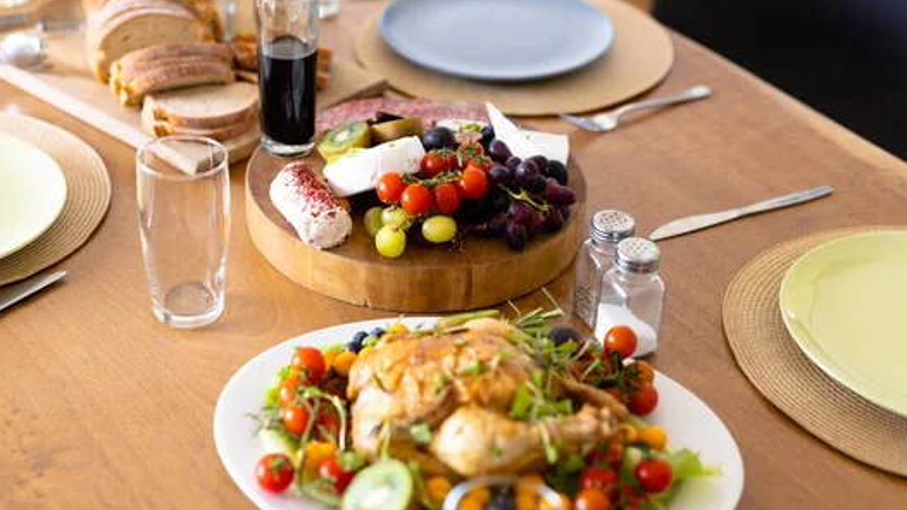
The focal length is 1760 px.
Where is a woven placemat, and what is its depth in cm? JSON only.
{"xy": [550, 93], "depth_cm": 198.4}
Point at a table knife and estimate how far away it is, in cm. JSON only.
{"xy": [735, 214], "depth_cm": 176.4}
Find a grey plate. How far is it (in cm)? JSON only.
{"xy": [495, 31], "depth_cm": 209.7}
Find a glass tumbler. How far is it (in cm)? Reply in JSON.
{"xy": [185, 228], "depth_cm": 156.5}
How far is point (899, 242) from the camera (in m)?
1.68
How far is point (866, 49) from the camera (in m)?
2.32
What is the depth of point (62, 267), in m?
1.67
